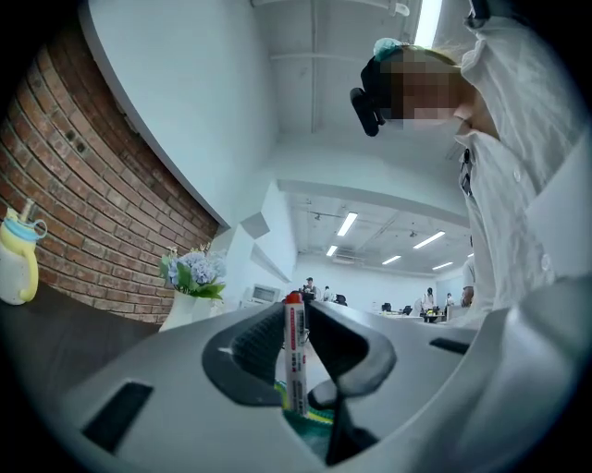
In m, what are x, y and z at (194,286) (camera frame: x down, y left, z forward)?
(0.107, 0.213, 0.244)

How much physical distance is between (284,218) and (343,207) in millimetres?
1475

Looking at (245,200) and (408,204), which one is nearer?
(245,200)

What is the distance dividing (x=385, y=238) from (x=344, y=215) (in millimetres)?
1800

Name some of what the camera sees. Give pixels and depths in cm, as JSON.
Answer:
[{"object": "pen", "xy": [294, 356], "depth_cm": 9.2}]

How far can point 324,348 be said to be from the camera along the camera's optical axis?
83mm

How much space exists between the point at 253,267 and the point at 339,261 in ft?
13.54

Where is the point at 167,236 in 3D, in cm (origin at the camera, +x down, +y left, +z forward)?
(0.7, 78.0, 67.0)

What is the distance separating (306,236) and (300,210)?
1615 mm

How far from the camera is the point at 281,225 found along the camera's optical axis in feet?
9.63

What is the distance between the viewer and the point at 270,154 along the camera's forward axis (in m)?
1.66

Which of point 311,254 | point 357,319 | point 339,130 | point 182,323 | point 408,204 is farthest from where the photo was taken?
point 311,254

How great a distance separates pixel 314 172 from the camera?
1.51m

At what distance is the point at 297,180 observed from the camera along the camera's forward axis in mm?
1479

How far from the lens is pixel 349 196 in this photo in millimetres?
1559

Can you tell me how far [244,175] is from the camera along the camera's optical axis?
1216 mm

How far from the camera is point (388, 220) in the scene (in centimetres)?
332.8

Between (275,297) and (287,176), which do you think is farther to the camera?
(275,297)
